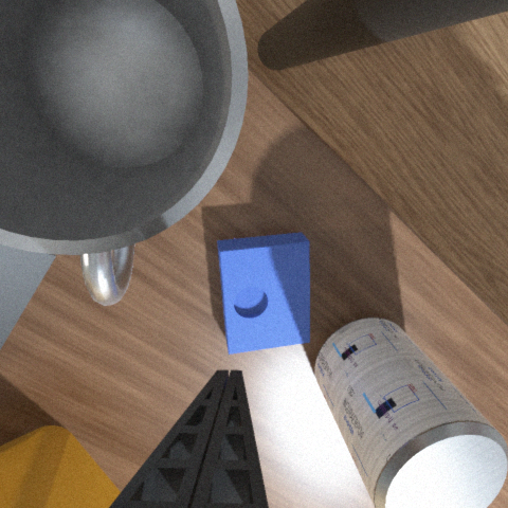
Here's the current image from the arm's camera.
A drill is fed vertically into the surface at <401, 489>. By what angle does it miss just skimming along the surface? Around 90°
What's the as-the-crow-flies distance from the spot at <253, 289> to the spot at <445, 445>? Around 13 centimetres
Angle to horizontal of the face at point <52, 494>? Around 90°
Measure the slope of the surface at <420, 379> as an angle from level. Around 90°
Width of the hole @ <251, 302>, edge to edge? Around 2 centimetres
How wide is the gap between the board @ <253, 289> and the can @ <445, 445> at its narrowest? Around 2 centimetres
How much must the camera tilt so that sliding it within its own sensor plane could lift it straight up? Around 68°
